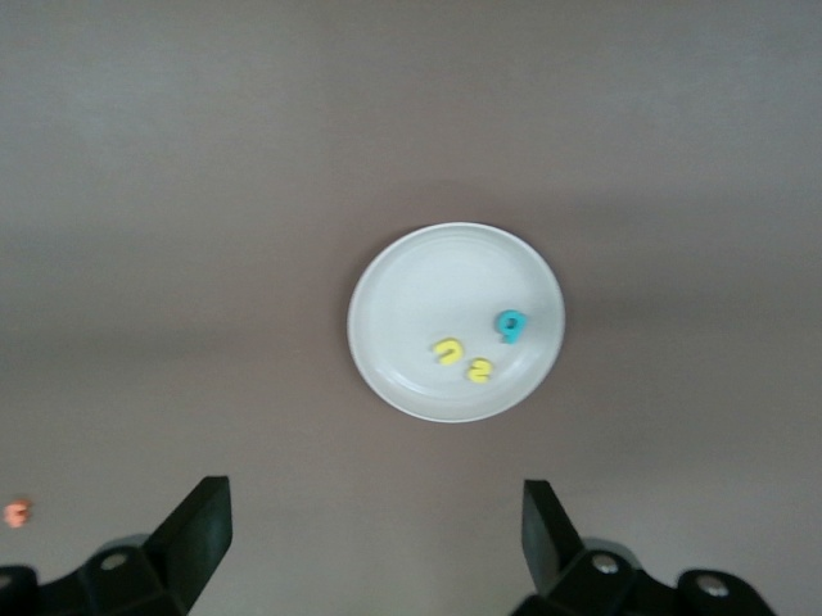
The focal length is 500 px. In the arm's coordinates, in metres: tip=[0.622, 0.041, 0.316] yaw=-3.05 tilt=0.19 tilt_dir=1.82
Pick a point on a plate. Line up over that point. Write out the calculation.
Plate: pixel (411, 276)
Spot straight below the gripper: (388, 276)
Gap right in the picture ~ 0.022 m
Gap up in the picture ~ -0.002 m
Picture right, in the arm's axes = (cos(yaw), sin(yaw)) = (cos(-3.05), sin(-3.05)) = (-0.996, -0.091)
Picture up, in the arm's axes = (-sin(yaw), cos(yaw)) = (0.091, -0.996)
Move = gap right * picture right + gap up * picture up = 0.022 * (-0.996, -0.091) + (-0.002) * (0.091, -0.996) = (-0.022, 0.000) m
Target = tip + move = (0.622, 0.041) + (-0.022, 0.000) = (0.600, 0.041) m
Distance to move = sqrt((-0.022)**2 + 0.000**2) = 0.022 m
Lined up to begin with (within 0.02 m)? 0.022 >= 0.02, so no
